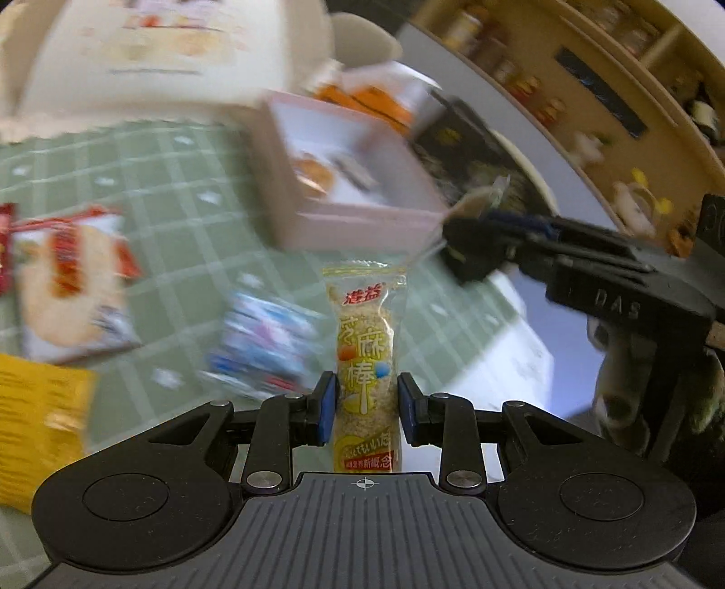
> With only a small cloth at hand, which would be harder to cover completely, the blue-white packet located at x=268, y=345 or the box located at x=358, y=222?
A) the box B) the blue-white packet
A
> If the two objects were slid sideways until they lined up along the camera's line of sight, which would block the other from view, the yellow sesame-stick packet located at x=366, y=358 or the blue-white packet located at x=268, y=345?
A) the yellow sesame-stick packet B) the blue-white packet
A
